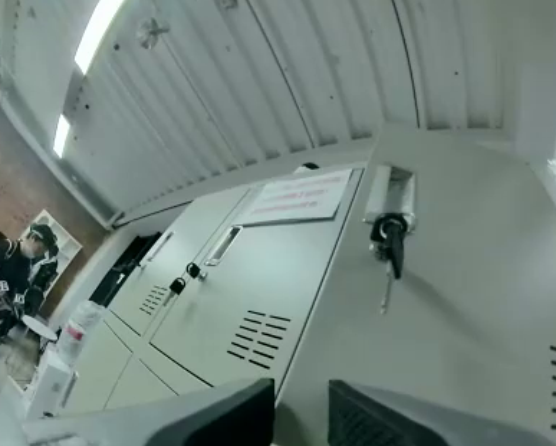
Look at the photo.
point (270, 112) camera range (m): 1.60
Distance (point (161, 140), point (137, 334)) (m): 2.43
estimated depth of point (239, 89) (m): 1.56
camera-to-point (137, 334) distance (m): 0.34
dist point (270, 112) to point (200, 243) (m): 1.41
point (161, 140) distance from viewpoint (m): 2.26
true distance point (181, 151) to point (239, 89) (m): 1.03
